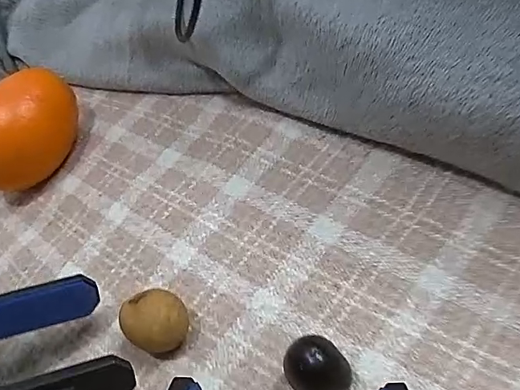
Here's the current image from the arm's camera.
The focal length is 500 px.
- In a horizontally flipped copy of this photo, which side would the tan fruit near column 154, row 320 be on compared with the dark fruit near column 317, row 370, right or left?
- Right
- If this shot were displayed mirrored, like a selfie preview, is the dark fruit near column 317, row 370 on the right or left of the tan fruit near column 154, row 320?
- Left
